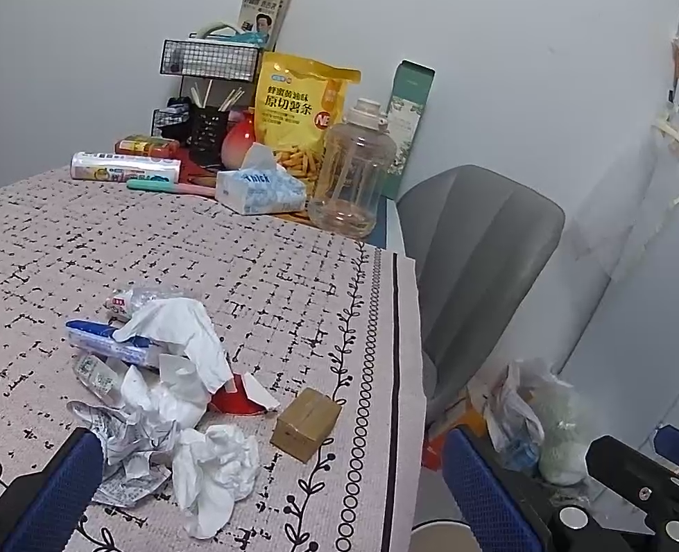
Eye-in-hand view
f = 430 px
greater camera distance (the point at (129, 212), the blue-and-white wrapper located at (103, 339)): The point at (129, 212)
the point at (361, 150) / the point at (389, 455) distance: 50cm
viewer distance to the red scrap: 30cm
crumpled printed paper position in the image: (125, 450)
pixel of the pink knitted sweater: Not in frame
